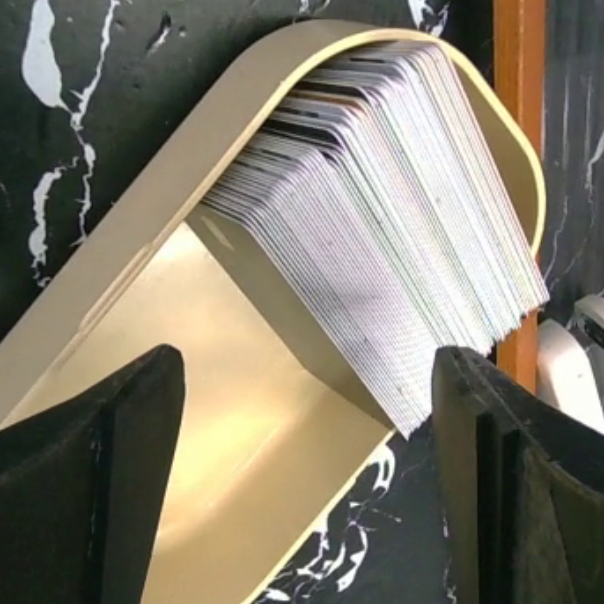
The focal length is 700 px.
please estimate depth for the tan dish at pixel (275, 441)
approx. 9.1 in
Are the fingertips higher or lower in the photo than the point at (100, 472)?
higher
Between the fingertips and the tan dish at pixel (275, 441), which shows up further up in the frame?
the fingertips
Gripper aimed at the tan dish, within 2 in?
no
